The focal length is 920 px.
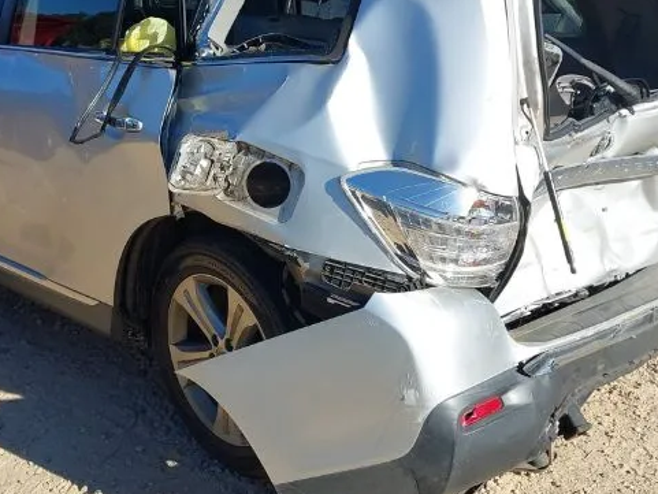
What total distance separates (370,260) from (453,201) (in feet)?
0.85

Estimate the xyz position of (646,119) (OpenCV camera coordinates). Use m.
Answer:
(1.00, -0.41, 3.01)

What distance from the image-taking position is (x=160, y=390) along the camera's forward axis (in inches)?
141

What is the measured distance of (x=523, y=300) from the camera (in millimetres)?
2596

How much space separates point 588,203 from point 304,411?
1110 millimetres

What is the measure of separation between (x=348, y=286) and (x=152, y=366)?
160 cm

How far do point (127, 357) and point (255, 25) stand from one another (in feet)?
5.27

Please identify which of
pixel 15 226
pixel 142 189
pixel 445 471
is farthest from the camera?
pixel 15 226

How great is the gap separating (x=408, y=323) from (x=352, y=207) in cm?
34

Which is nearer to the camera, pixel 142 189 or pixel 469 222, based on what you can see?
pixel 469 222

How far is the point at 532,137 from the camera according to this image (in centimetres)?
254

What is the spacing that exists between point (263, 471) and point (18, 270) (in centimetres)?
129

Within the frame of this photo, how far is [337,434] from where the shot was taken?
2.41m

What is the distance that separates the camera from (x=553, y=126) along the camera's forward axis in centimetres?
280

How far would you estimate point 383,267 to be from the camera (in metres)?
2.37

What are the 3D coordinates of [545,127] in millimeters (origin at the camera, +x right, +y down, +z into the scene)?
(599, -334, 2612)

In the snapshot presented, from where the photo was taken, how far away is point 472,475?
94.7 inches

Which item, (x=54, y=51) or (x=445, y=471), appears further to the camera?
(x=54, y=51)

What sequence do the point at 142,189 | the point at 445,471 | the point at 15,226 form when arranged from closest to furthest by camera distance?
1. the point at 445,471
2. the point at 142,189
3. the point at 15,226

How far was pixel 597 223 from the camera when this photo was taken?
2.92 m

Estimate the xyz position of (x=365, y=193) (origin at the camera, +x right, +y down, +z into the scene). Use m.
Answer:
(0.09, -0.14, 2.37)

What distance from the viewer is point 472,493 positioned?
266 centimetres
